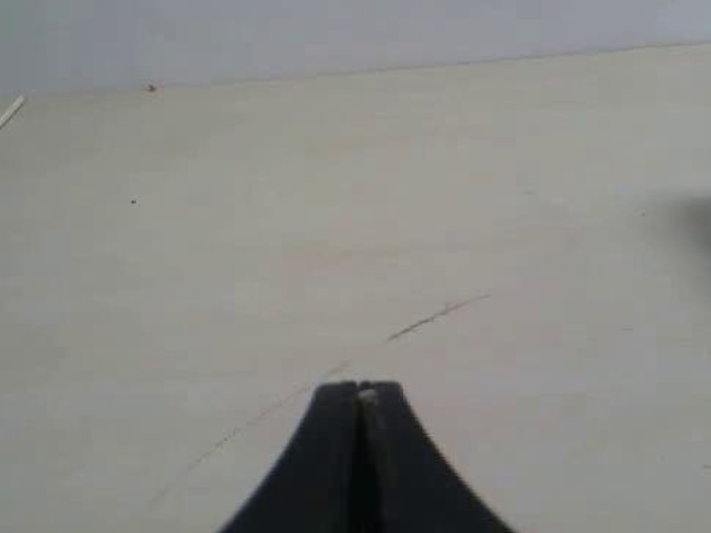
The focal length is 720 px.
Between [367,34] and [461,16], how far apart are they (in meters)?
0.09

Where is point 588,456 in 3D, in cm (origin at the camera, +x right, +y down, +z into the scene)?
(10.0, 8.1, 31.4)

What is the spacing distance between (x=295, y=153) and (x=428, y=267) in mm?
184

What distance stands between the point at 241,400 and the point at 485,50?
0.44 m

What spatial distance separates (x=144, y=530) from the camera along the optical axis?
1.007ft

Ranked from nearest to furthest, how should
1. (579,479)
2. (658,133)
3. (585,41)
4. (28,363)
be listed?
1. (579,479)
2. (28,363)
3. (658,133)
4. (585,41)

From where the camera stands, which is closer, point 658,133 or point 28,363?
point 28,363

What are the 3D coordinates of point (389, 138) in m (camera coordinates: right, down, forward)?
(0.027, -0.101, 0.566)

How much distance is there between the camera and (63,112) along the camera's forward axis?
0.67m

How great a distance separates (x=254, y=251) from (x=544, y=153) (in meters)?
0.22

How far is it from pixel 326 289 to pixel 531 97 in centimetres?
28.6

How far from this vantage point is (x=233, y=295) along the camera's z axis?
0.43m

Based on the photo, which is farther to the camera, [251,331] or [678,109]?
[678,109]

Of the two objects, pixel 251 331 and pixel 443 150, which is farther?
pixel 443 150

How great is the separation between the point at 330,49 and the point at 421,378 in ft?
1.30

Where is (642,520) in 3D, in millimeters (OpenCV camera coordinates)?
(112, 99, 289)

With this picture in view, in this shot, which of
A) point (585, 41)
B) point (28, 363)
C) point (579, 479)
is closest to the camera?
point (579, 479)

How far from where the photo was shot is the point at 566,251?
429mm

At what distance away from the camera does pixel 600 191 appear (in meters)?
0.48

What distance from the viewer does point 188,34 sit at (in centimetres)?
64.9

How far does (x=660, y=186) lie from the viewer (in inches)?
18.65

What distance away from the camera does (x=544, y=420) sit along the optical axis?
331 millimetres

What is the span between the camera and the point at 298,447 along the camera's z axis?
94 millimetres
